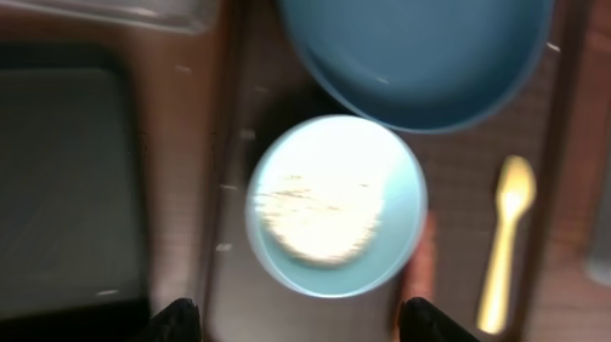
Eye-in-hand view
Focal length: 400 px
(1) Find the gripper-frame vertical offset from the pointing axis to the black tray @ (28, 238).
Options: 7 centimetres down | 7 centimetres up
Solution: 7 centimetres down
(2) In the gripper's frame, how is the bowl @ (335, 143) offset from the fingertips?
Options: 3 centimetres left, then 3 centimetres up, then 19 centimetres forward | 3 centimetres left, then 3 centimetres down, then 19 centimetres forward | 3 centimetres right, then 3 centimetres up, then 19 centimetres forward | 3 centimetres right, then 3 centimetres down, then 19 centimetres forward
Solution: 3 centimetres right, then 3 centimetres down, then 19 centimetres forward
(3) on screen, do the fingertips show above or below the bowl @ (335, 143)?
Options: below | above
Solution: below
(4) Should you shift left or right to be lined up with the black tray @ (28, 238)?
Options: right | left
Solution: left
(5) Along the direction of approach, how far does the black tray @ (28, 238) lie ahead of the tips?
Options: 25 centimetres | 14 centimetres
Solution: 14 centimetres
